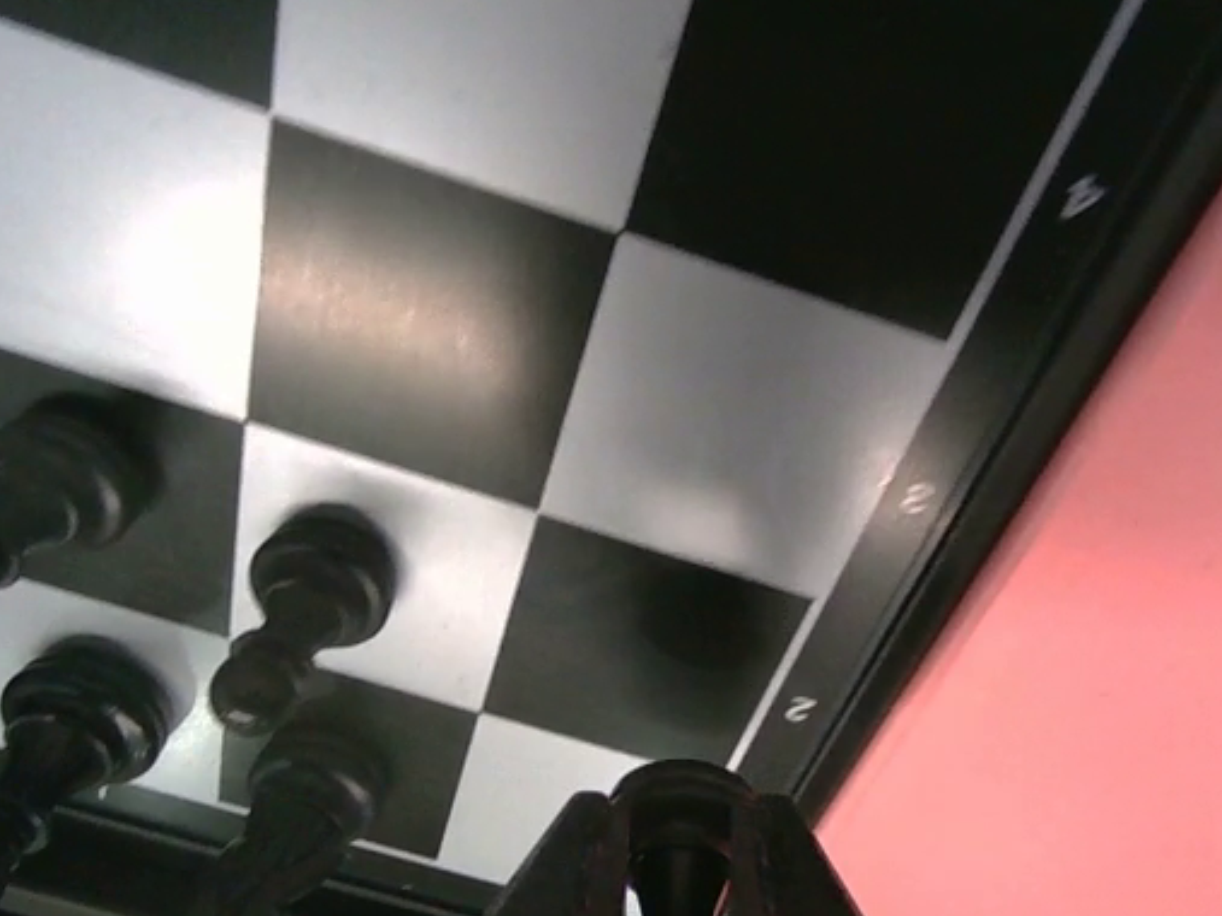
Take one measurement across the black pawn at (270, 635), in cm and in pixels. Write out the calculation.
Actual span ≈ 2.5 cm
Endpoints: (209, 697), (376, 530)
Apparent span = √((376 - 209)² + (697 - 530)²) = 236 px
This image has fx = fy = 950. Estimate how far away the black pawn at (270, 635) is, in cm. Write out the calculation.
Distance from the camera = focal length · actual span / apparent span = 950 · 2.5 / 236 = 10.1 cm
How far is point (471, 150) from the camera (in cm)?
8.1
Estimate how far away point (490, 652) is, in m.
0.112
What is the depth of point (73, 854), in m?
0.173
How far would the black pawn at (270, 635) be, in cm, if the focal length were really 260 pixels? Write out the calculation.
Distance from the camera = focal length · actual span / apparent span = 260 · 2.5 / 236 = 2.8 cm
